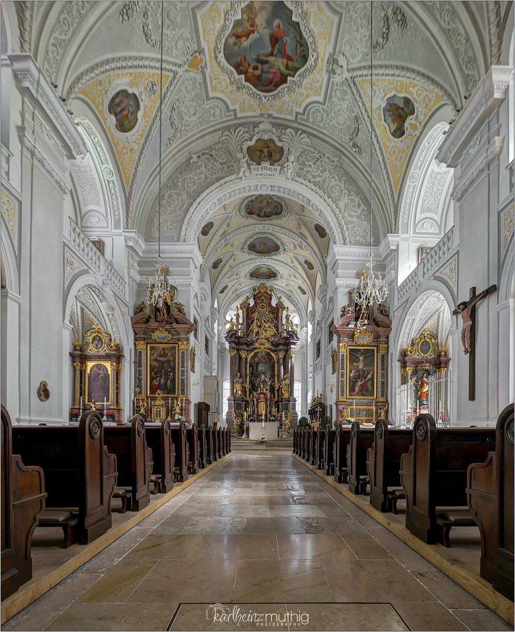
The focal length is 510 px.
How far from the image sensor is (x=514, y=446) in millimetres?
2725

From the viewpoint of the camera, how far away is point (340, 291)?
17.5m

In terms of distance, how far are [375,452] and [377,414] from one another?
11.1m

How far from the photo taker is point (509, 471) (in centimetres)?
280

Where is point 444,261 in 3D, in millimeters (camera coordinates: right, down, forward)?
(4066, -1177, 11031)

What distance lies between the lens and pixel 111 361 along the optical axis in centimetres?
1538

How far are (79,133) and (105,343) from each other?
274 inches

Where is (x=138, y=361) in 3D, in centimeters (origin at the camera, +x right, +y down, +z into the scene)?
(-391, 151, 1672)

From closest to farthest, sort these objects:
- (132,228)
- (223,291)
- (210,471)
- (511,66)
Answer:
(511,66) < (210,471) < (132,228) < (223,291)

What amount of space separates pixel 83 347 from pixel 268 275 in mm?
16842

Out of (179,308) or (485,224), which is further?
(179,308)

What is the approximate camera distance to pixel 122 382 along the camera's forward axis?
15.5 metres

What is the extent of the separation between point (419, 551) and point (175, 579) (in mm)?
1864

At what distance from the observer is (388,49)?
1213cm

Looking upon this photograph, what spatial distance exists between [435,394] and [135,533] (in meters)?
11.6

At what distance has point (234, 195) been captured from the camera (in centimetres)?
1788

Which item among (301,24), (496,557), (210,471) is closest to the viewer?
(496,557)

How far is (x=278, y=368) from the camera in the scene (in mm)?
30172

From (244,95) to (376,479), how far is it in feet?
42.0

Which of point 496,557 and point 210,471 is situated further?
point 210,471

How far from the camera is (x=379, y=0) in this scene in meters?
10.9

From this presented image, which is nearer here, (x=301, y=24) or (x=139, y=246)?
(x=301, y=24)

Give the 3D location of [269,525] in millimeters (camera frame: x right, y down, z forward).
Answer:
(116, 2030, 4922)
